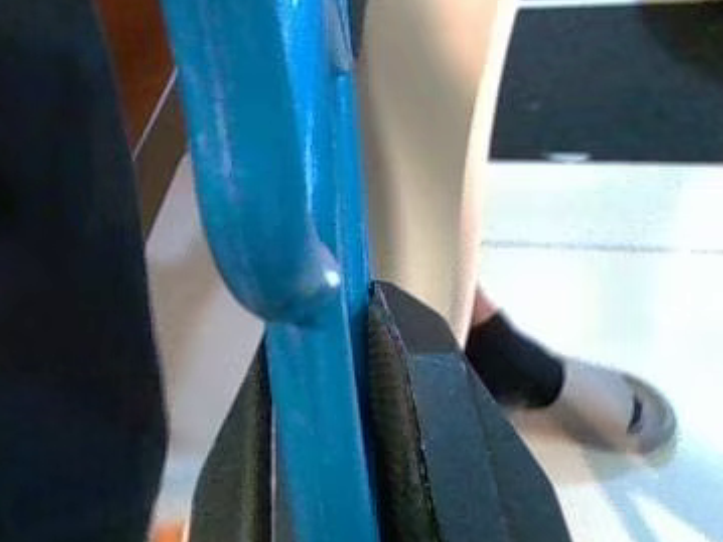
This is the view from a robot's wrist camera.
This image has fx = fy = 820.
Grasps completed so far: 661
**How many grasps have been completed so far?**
661 grasps

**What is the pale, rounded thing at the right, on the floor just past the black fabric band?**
A shoe

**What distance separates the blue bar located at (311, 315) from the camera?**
I'd say 0.063 meters.

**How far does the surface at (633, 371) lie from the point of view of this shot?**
Around 1.061 meters.

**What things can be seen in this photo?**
A blue object, dark gripper fingers, a person's leg and shoe, a pale floor

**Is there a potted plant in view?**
No

